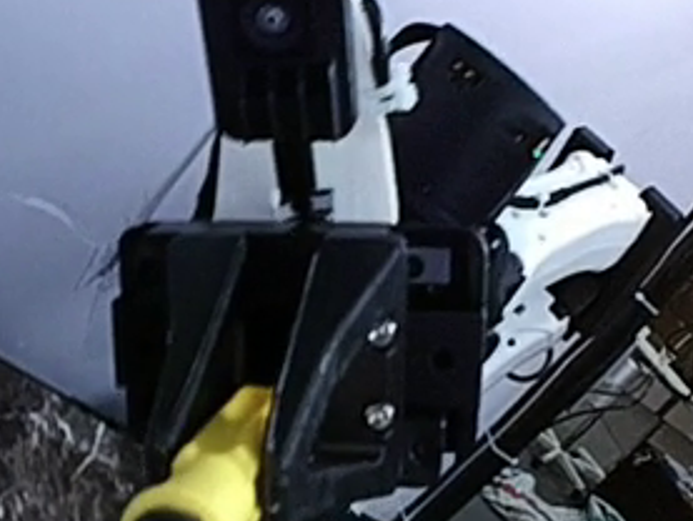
I'm checking: pixel (501, 507) further than 2000 millimeters from the camera? Yes
how far away is pixel (68, 269) from the camera in this shot
A rough figure will do. 711 millimeters
From where this photo was taken, how far away is pixel (106, 437)? A rough figure will do. 683 millimeters
depth check: pixel (168, 514) beyond pixel (479, 101)? No
How far away does pixel (46, 311) sit from the point where this was shot? A rough figure will do. 723 millimeters
how far is pixel (46, 311) from pixel (359, 336) in real life
A rough figure will do. 598 millimeters
how far pixel (106, 437) from pixel (68, 269)
A rough figure will do. 149 millimeters
So how far away from us is pixel (359, 336) in this picture? A rough figure will do. 188 millimeters
